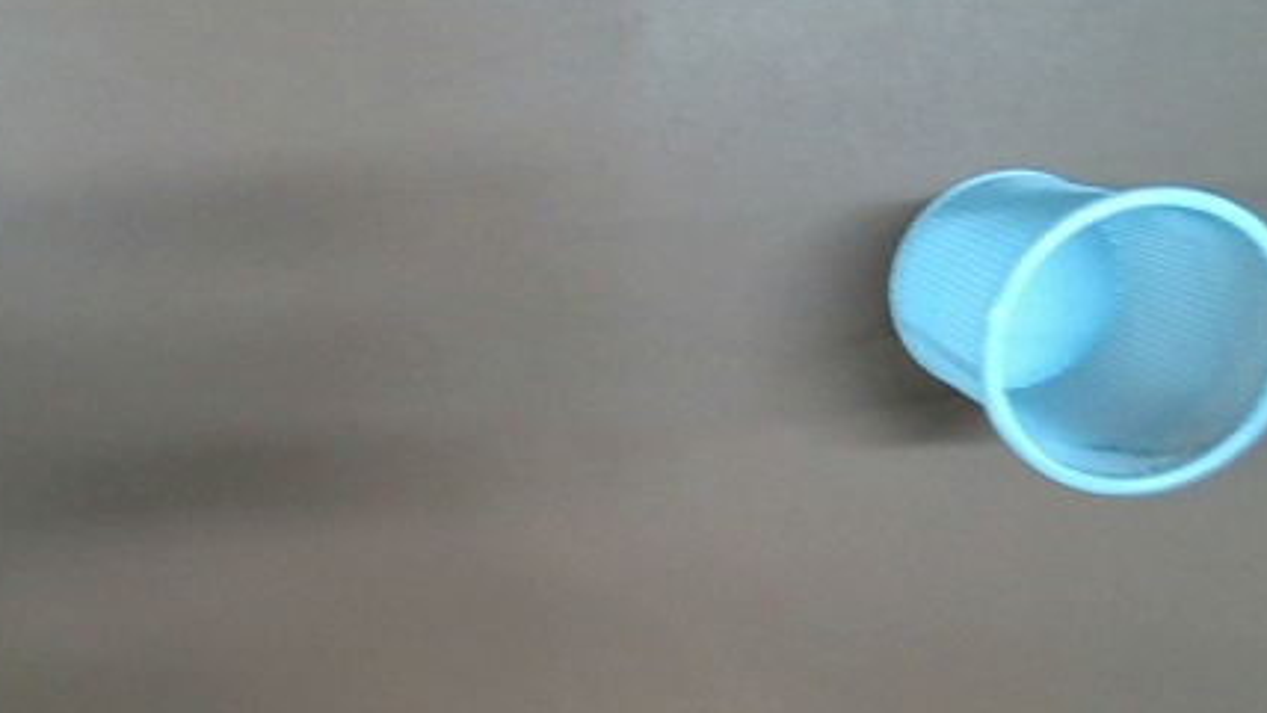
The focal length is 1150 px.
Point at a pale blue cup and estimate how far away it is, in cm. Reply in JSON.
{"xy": [1123, 329], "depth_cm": 39.8}
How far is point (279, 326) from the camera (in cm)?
43.2
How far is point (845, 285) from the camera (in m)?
0.417
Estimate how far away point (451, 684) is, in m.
0.467
